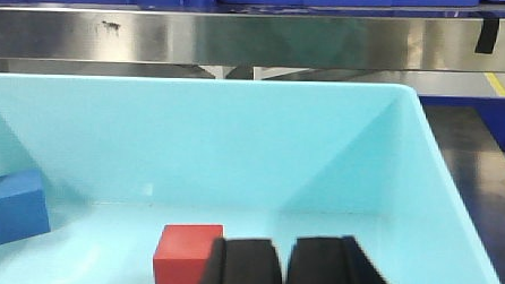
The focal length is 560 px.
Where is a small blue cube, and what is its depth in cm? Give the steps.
Position in the image: (15, 207)
Endpoints: (10, 173), (24, 238)
Size in the image = √((24 - 10)² + (238 - 173)²) = 66 px
Actual size ≈ 4.6 cm
Distance from the camera = focal length × actual size / size in the image = 560 × 4.6 / 66 = 39.0 cm
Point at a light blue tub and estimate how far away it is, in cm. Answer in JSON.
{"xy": [442, 209], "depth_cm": 25.5}
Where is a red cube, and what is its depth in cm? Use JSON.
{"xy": [183, 263], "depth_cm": 29.9}
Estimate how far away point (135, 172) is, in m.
0.418
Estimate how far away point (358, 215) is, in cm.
41.4
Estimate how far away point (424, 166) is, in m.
0.300
